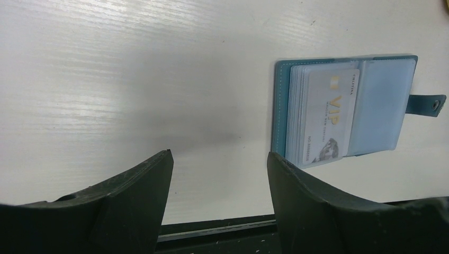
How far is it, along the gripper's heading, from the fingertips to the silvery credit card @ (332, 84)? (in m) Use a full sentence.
The axial distance from the jaws to the silvery credit card @ (332, 84) is 0.076m.

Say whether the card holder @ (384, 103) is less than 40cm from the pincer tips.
yes

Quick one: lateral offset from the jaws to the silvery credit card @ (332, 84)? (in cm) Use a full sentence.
To be in line with the silvery credit card @ (332, 84), the fingertips should slide 9.6cm to the right.

